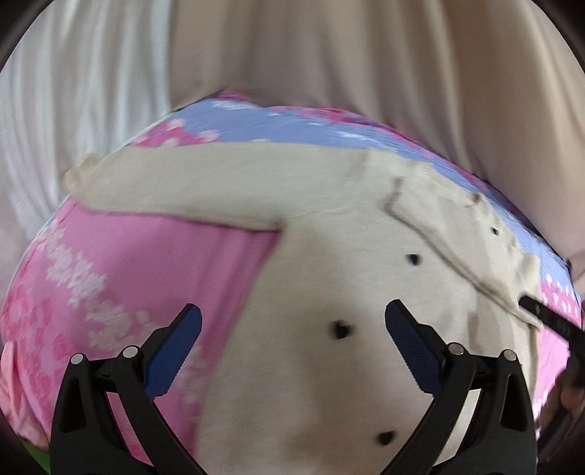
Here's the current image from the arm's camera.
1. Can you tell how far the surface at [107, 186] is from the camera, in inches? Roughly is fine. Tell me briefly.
I'd estimate 10 in.
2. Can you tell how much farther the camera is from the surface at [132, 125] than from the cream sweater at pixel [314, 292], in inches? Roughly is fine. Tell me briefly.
My estimate is 5 in.
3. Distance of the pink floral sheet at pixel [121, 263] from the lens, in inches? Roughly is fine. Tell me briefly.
8 in.
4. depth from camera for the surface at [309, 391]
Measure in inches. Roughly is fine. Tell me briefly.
Roughly 6 in.
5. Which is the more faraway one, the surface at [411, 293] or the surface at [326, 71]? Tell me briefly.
The surface at [326, 71].
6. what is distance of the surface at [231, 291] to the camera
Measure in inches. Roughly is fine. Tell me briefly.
Around 8 in.
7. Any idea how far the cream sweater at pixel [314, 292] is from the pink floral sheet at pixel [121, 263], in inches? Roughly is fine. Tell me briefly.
Looks like 9 in.
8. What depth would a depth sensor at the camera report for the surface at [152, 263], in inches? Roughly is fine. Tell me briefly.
Its depth is about 8 in.
